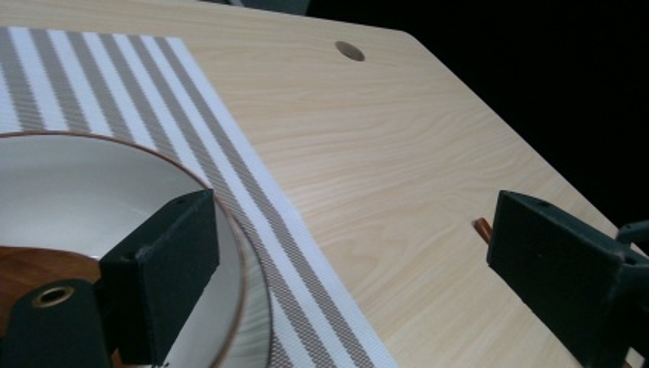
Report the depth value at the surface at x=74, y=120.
approximately 22.1 cm

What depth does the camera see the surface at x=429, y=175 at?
approximately 36.7 cm

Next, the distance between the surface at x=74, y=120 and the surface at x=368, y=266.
approximately 22.9 cm

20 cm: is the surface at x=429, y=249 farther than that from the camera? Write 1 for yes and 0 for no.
1

